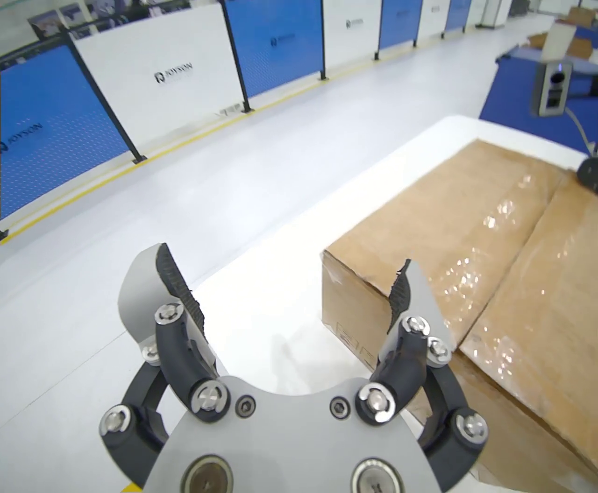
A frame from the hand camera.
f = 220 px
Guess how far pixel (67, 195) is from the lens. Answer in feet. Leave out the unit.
6.6

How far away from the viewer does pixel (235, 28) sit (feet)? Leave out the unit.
7.2

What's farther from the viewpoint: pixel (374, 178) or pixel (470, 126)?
pixel (470, 126)

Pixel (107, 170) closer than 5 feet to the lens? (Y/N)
N

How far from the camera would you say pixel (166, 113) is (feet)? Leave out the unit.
7.2

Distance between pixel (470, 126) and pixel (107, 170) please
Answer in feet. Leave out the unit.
9.3

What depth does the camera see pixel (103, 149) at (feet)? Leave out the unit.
6.5

